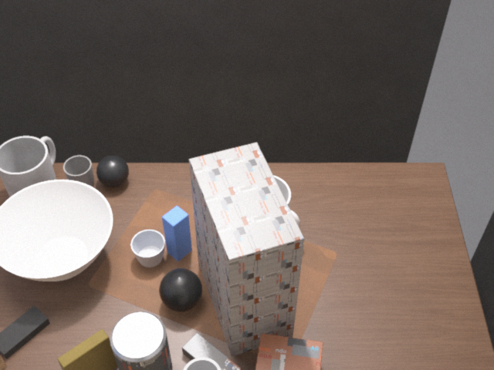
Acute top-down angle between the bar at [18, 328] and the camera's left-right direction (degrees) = 48
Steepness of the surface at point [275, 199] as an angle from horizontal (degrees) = 0
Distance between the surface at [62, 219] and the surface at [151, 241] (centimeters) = 15.5
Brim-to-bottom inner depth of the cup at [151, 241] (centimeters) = 3.5
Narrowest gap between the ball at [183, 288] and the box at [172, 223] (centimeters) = 4.1
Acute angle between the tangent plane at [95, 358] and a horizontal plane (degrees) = 90
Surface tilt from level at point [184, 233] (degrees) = 90
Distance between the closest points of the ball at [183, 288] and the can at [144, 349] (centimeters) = 5.4
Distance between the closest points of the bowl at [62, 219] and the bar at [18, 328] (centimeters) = 3.8
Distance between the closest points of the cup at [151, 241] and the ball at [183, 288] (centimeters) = 4.0
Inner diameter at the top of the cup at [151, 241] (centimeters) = 5.0
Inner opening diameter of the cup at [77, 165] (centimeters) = 4.4
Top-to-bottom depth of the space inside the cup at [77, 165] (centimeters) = 4.4
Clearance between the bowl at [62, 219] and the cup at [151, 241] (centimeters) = 4.1
